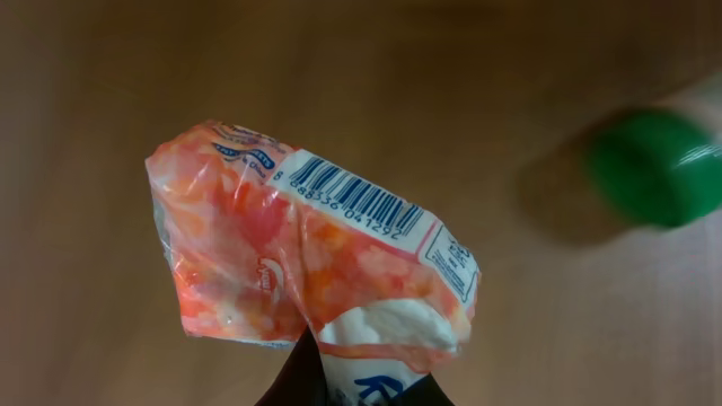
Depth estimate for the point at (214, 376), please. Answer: about 25.0 cm
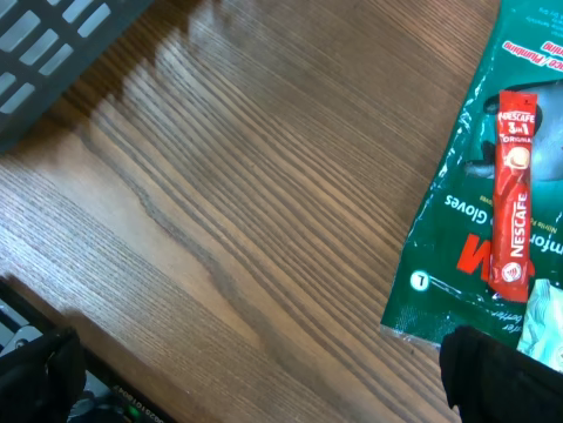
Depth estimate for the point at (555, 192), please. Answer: about 29.2 cm
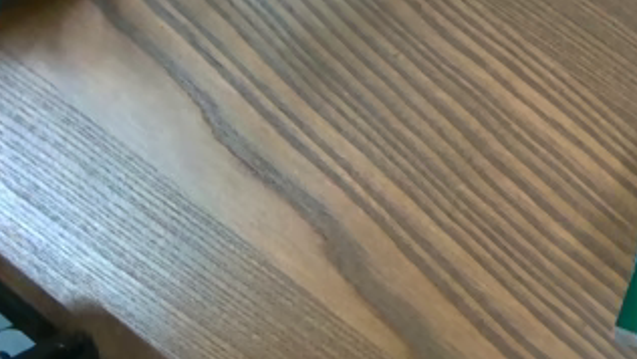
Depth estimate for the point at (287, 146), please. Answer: about 30.5 cm
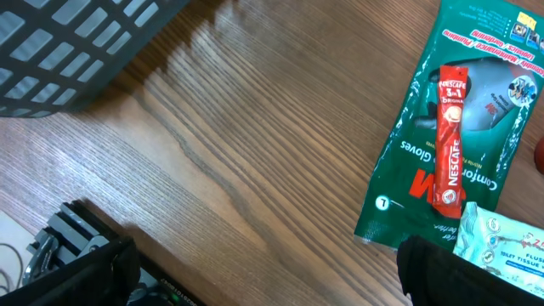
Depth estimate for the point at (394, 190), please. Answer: about 28.2 cm
